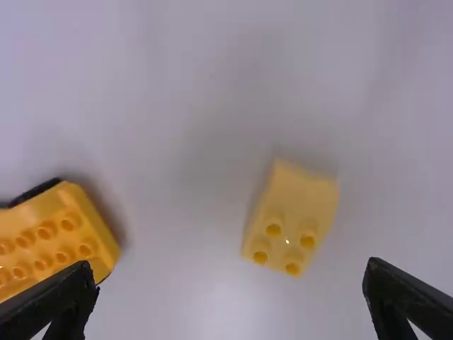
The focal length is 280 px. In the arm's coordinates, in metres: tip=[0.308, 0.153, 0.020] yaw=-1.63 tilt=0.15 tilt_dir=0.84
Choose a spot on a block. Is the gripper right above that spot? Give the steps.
Block: at (291, 219)
Spot straight below the gripper: (242, 200)
Offset right in the image ≈ 0.025 m
Offset up in the image ≈ 0.001 m
Image right, in the arm's axes = (cos(yaw), sin(yaw)) = (cos(-1.63), sin(-1.63)) = (-0.059, -0.998)
Image up, in the arm's axes = (-sin(yaw), cos(yaw)) = (0.998, -0.059)
Move = offset right × image right + offset up × image up = 0.025 × (-0.059, -0.998) + 0.001 × (0.998, -0.059) = (0.000, -0.025) m
New position = tip + move = (0.308, 0.153) + (0.000, -0.025) = (0.308, 0.128) m
Length of the move = √(0.000² + (-0.025)²) = 0.025 m
Lined up (within 0.02 m)? 0.025 ≥ 0.02, so no
